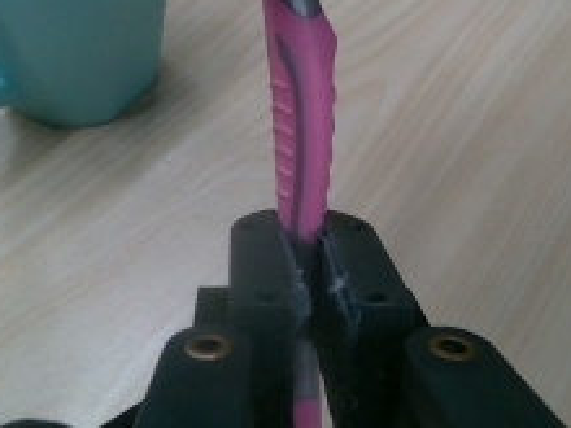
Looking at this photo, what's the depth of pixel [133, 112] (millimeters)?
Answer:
243mm
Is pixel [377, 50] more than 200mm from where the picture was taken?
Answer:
yes
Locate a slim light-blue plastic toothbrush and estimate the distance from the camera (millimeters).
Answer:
I can't tell, because I don't see any slim light-blue plastic toothbrush.
